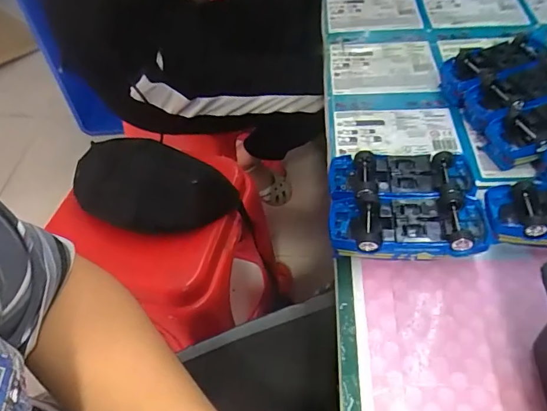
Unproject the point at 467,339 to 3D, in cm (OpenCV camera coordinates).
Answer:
(15.5, 10.7, 34.9)

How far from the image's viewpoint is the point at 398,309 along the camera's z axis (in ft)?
1.208

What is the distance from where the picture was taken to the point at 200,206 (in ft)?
2.330

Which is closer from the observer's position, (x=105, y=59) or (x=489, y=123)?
(x=489, y=123)

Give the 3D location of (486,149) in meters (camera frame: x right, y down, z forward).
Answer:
(0.238, -0.062, 0.488)

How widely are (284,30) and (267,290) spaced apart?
521 millimetres

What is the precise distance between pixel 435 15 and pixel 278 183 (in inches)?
24.40

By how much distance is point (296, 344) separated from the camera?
0.463 m

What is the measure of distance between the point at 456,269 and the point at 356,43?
41.2cm

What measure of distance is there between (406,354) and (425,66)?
1.389 feet

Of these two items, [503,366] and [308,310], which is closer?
[503,366]

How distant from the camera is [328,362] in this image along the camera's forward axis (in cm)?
44.2

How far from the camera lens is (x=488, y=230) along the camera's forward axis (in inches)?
14.88

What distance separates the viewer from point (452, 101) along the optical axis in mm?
540

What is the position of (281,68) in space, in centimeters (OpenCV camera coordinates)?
(1.6, -27.9, 89.4)

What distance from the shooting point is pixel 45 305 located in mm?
329

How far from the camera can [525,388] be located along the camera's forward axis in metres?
0.327

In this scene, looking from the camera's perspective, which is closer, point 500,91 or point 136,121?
point 500,91

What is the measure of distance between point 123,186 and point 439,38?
1.823 ft

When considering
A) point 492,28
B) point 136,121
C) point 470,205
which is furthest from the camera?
point 136,121

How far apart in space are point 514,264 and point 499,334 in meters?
0.073

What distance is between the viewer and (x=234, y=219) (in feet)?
2.407

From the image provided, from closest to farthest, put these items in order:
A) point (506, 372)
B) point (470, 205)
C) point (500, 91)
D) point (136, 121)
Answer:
point (506, 372) → point (470, 205) → point (500, 91) → point (136, 121)
